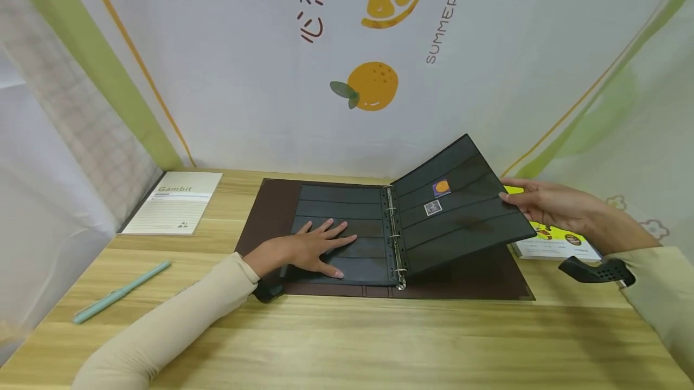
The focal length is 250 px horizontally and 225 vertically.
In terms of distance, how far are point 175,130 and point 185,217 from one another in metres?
0.222

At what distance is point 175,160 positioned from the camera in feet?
2.054

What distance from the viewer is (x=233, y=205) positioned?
57.9 cm

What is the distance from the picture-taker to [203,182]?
0.618 m

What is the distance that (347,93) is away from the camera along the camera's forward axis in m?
0.481

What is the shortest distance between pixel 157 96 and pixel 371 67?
1.359ft

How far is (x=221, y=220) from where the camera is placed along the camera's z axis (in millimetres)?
544

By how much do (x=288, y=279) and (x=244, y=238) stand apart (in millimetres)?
140

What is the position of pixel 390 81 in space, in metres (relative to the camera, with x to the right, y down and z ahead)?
(0.078, -0.235, 0.467)

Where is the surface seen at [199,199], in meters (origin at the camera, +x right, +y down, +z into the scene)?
(-0.340, 0.010, 0.579)

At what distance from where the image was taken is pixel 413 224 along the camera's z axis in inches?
19.79

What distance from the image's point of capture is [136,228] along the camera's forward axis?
1.665 feet

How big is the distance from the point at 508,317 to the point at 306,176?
1.764ft

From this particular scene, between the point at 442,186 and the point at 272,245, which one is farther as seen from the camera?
the point at 442,186

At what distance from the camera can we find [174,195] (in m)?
0.579

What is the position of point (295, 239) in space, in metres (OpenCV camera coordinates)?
(-0.090, 0.083, 0.428)

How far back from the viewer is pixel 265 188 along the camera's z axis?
24.77 inches

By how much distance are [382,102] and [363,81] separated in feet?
0.196

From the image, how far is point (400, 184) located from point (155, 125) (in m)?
0.550
